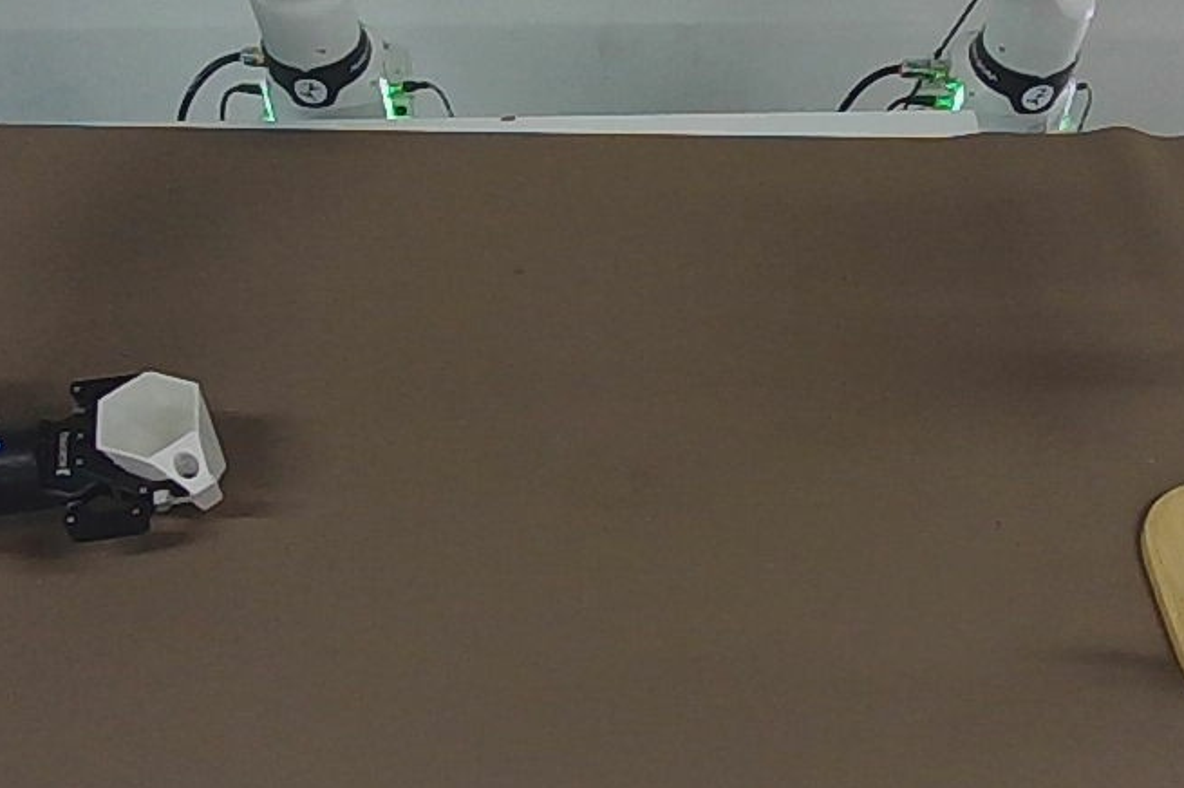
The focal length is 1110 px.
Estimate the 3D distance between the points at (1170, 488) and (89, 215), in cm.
109.0
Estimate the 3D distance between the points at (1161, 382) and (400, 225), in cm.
77.1
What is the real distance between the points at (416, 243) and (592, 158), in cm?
21.7
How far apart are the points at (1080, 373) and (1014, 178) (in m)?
0.256
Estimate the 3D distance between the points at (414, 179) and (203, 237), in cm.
22.4
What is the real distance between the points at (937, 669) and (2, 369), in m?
0.886
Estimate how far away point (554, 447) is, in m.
1.008
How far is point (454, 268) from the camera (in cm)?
112.9
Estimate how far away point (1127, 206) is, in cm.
117.7
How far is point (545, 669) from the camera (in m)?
0.886
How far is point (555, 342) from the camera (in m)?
1.077
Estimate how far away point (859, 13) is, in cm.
188.3
